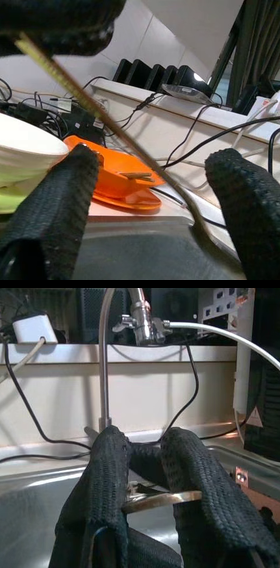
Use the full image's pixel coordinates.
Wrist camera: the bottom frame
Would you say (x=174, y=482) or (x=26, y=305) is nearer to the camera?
(x=174, y=482)

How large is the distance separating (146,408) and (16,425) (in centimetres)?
28.7

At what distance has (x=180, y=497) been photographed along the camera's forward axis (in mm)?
65

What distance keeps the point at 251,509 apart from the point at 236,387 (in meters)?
0.608

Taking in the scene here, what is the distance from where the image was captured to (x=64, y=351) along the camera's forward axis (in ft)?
1.701

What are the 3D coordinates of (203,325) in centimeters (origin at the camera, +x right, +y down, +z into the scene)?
(9.0, -14.6, 37.3)

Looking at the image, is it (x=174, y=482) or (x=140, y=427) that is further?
(x=140, y=427)

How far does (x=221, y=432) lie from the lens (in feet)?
2.348

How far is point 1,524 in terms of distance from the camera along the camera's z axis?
1.282ft

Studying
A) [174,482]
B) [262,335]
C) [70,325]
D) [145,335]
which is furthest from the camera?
[70,325]

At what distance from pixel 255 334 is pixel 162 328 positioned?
30.6cm

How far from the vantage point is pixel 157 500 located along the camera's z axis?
2.55 inches

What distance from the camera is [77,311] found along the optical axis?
2.019 ft

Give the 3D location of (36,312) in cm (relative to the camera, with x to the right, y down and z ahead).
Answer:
(-19.4, -21.7, 47.3)

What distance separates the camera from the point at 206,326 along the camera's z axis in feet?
1.220

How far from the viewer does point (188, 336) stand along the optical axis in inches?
25.30

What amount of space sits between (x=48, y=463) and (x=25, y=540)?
0.157 metres
